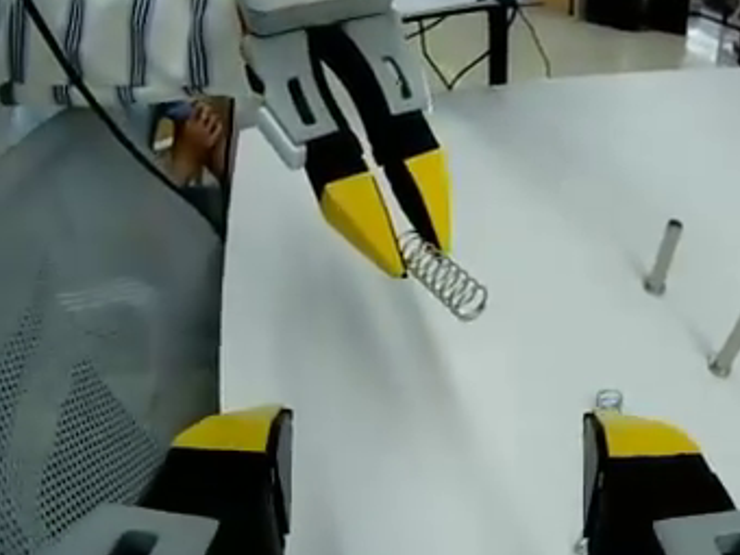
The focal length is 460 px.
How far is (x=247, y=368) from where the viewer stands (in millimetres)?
287

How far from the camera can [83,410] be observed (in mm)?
210

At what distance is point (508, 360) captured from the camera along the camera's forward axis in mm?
268

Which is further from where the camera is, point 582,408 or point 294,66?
point 582,408

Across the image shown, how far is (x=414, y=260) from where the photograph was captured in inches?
7.70

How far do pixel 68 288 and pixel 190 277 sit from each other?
4.39 inches

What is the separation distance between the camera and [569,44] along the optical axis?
329.3cm

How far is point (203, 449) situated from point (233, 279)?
0.900 feet

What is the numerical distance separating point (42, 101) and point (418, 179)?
271 mm

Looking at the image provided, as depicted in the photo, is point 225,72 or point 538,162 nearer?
point 225,72

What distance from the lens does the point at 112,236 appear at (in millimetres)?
289

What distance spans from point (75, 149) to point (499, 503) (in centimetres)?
34.4

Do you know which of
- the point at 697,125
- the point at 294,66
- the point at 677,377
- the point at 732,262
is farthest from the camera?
the point at 697,125

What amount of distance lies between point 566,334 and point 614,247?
0.343 feet

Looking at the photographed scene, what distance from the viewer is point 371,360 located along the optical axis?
282 millimetres

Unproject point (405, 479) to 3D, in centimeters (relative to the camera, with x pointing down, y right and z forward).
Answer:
(10.5, 1.6, 22.1)

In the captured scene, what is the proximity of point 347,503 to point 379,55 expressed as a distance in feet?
0.734

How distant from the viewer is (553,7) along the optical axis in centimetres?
413.7

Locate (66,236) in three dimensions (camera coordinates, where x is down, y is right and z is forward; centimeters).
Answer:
(-1.9, -20.0, 25.4)

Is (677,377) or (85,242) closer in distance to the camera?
(677,377)

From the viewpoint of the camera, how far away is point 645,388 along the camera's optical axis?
0.762ft

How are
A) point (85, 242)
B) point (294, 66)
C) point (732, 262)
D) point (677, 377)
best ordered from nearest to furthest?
point (294, 66)
point (677, 377)
point (85, 242)
point (732, 262)

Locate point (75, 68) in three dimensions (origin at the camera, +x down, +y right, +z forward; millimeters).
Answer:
(-128, -202, 238)
